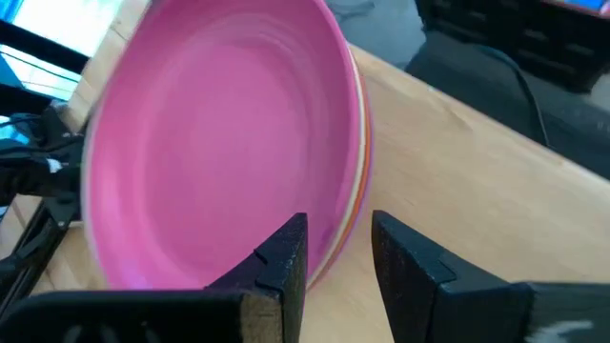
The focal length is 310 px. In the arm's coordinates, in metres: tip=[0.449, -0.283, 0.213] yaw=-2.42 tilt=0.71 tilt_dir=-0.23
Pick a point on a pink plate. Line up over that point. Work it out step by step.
Pink plate: at (223, 142)
Spot straight below the gripper: (422, 232)
Gap right in the image ≈ -0.110 m
Gap up in the image ≈ 0.062 m
Image right, in the arm's axes = (cos(yaw), sin(yaw)) = (cos(-2.42), sin(-2.42)) = (-0.751, -0.661)
Image up, in the arm's axes = (-sin(yaw), cos(yaw)) = (0.661, -0.751)
Move = gap right * image right + gap up * image up = -0.110 * (-0.751, -0.661) + 0.062 * (0.661, -0.751) = (0.124, 0.026) m
Target = tip + move = (0.449, -0.283) + (0.124, 0.026) = (0.573, -0.257) m
Distance to move = sqrt(0.124^2 + 0.026^2) = 0.127 m
Already lined up (within 0.02 m)? 0.127 >= 0.02, so no
